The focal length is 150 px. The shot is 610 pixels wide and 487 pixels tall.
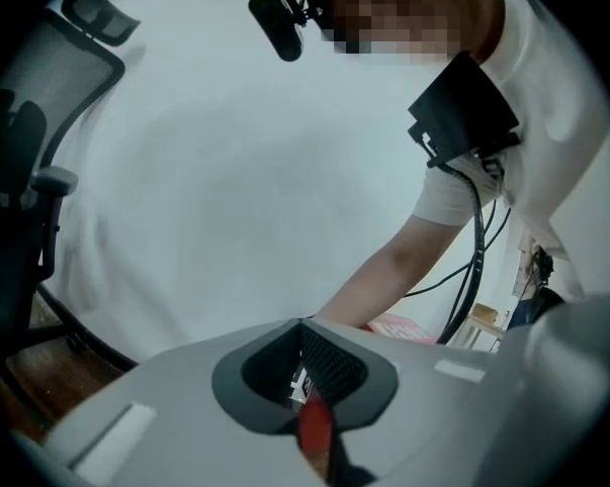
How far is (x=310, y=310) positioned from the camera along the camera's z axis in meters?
0.387

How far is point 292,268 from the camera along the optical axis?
14.30 inches

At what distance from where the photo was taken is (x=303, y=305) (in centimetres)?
38.1

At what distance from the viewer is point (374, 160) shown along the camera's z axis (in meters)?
0.392

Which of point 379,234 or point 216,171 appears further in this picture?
point 379,234

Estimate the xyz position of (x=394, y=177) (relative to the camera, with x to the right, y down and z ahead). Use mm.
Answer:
(276, -208, 417)

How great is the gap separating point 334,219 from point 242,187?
0.752 feet

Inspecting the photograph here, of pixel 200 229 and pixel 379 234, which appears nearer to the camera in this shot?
pixel 200 229

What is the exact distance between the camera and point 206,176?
0.287m

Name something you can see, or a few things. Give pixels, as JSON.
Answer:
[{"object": "box", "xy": [413, 328]}]

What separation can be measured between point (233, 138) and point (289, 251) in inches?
11.53

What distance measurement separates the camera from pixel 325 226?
373mm

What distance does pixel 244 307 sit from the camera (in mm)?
341

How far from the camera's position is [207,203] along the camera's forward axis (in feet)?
0.971

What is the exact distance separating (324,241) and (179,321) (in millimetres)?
428

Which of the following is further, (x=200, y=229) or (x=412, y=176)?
(x=412, y=176)

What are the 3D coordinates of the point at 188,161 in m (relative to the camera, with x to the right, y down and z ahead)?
(-0.258, -0.186, 0.270)

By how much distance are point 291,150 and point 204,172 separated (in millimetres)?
203
